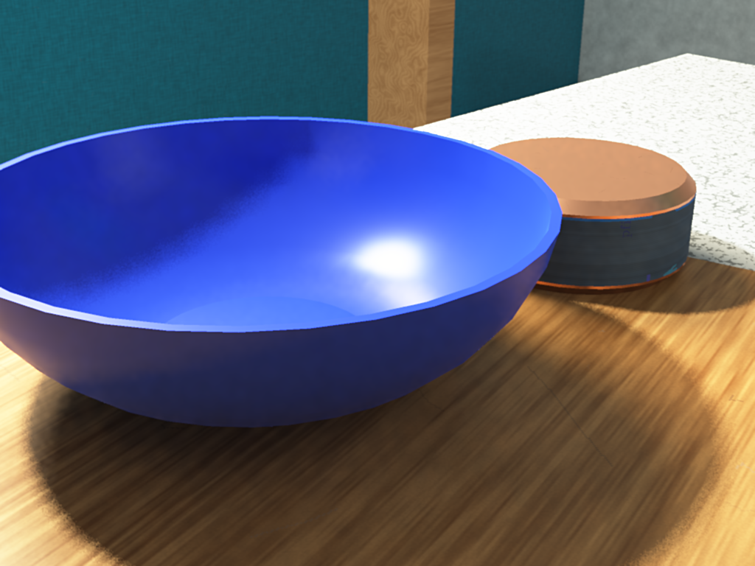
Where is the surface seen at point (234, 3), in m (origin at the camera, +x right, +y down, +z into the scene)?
(-0.407, -0.798, 3.098)

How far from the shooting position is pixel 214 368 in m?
0.24

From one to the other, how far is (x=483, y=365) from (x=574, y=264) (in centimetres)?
6.2

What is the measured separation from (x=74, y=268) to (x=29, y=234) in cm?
1.8

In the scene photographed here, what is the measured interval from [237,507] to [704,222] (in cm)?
26.5

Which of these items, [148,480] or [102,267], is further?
[102,267]

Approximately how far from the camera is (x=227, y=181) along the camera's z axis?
0.39 metres

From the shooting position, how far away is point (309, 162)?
396 millimetres

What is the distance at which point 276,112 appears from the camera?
10.923 feet

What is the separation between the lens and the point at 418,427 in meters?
0.30

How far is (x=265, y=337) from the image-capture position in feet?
0.78

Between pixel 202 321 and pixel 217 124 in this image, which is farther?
pixel 217 124

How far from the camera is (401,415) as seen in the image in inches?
12.07

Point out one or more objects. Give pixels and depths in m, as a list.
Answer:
- can [610, 212]: 0.367 m

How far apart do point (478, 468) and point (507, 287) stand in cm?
5.0

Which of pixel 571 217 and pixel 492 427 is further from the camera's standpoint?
pixel 571 217

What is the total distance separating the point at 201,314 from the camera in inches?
14.01

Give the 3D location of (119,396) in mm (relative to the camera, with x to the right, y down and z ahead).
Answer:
(-62, 27, 262)
